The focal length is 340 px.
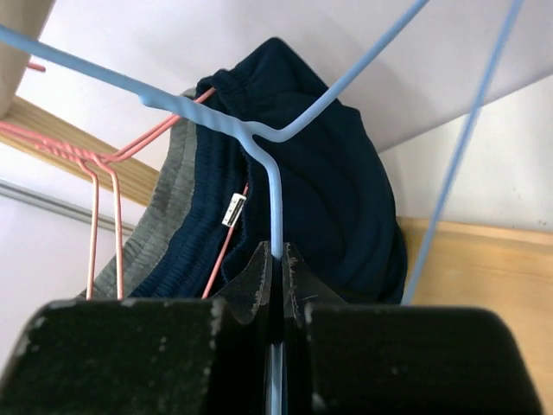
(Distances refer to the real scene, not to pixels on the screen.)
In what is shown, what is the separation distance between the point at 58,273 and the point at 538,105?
1.076 m

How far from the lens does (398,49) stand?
482mm

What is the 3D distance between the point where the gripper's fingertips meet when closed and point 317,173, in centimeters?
22.0

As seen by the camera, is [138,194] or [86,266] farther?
[86,266]

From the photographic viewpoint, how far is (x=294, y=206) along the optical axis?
1.069 ft

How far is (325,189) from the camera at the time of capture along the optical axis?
1.192 feet

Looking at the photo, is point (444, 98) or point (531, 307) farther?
point (444, 98)

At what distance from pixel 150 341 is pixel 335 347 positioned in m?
0.017

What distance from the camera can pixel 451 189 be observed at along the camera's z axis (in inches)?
21.97

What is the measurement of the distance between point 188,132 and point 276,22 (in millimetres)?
223

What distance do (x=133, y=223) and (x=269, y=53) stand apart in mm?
786

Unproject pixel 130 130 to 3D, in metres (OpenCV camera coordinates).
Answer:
(-0.287, -0.157, 0.646)

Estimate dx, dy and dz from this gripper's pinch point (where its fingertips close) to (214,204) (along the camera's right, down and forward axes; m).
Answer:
(-0.057, -0.023, 0.156)

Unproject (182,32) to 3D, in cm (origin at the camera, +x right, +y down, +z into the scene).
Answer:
(-13.6, -25.4, 46.8)

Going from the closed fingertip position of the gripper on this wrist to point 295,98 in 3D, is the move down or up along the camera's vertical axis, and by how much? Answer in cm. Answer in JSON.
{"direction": "up", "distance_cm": 13.4}

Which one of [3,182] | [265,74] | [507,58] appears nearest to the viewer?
[265,74]

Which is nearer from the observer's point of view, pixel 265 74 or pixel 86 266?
pixel 265 74

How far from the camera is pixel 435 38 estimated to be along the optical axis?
0.465m

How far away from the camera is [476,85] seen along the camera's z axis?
532 millimetres

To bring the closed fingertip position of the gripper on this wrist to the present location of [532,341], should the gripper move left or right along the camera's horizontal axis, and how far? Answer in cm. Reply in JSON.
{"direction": "right", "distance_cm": 31.4}

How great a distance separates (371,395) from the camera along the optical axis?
0.028m

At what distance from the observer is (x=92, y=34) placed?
1.556ft

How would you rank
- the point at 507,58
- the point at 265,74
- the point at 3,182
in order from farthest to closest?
the point at 3,182 → the point at 507,58 → the point at 265,74

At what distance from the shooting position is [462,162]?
563 millimetres

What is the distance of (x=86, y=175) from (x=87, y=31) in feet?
0.826

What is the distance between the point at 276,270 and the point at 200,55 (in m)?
0.476

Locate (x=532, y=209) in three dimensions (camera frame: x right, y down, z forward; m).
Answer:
(0.359, -0.003, 0.466)
